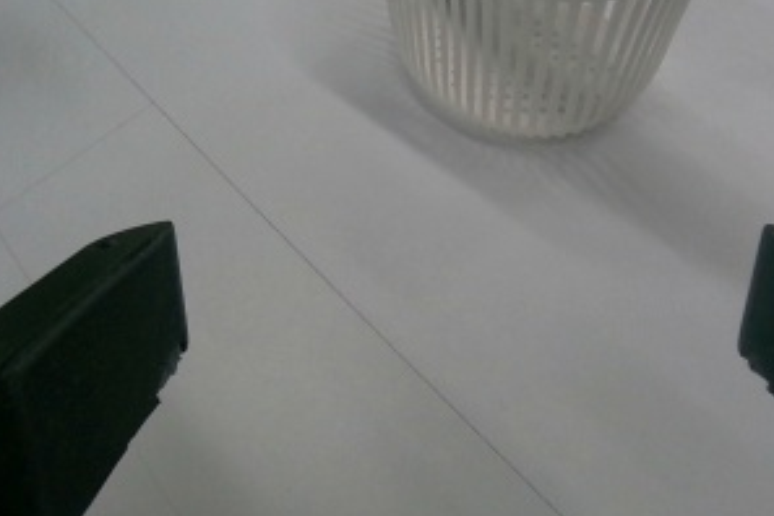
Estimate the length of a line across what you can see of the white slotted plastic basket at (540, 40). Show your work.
Real size ~ 11.5 cm
Opposite edges: (389, 19), (678, 19)
Size in pixels = 678 - 389 = 289 px
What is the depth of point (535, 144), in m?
0.253
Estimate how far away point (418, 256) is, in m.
0.231
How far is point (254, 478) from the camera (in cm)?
19.5
